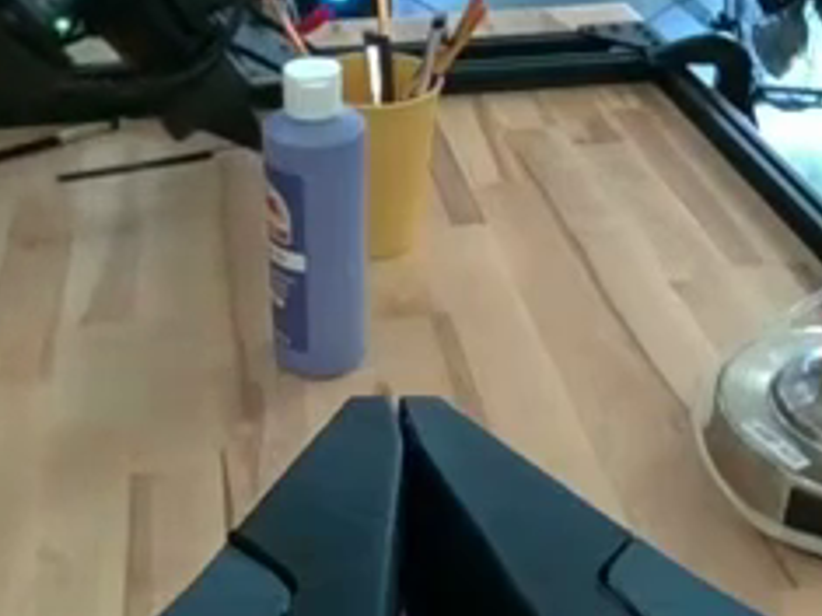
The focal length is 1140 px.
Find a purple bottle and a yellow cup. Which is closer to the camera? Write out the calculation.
Purple bottle: at (320, 134), depth ≈ 52.7 cm
Yellow cup: at (404, 124), depth ≈ 64.1 cm
Comparison: 52.7 < 64.1
Closer to the camera: purple bottle
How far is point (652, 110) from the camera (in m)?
0.860
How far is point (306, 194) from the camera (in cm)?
54.0
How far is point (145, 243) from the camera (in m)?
0.717
